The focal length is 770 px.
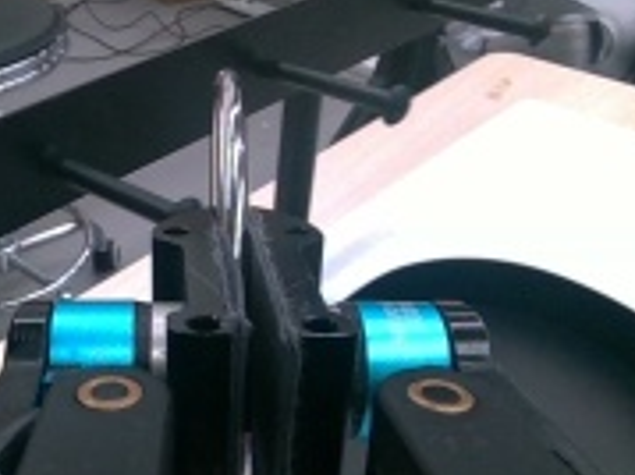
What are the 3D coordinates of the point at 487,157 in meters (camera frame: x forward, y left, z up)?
(0.536, -0.107, 0.051)

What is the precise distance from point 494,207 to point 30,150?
0.376 meters

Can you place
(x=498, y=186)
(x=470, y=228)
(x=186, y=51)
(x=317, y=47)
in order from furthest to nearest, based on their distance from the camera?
1. (x=498, y=186)
2. (x=470, y=228)
3. (x=317, y=47)
4. (x=186, y=51)

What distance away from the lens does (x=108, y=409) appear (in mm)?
69

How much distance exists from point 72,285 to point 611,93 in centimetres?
94.7

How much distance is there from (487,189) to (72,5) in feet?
7.445

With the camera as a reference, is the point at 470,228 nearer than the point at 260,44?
No

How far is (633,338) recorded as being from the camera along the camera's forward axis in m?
0.370

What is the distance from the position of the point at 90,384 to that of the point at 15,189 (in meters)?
0.091

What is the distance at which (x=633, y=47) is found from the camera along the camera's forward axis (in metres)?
1.911

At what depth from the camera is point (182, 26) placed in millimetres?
2341

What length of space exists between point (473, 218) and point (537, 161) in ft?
0.277

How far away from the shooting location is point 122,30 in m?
2.290

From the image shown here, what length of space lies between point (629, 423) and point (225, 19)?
7.251 ft

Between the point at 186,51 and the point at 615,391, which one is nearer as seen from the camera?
the point at 186,51

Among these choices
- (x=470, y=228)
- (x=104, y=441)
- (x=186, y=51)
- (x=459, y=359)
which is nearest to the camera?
(x=104, y=441)

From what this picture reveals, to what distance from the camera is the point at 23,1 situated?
3.476 ft

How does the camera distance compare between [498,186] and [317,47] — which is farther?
[498,186]

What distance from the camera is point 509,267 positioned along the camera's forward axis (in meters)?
0.389

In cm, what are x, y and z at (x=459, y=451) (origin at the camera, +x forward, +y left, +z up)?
(6.8, -1.2, -1.8)

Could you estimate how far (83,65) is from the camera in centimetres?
208.0

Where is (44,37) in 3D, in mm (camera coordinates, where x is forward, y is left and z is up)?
(979, 360, 266)

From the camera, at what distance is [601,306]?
1.239 feet
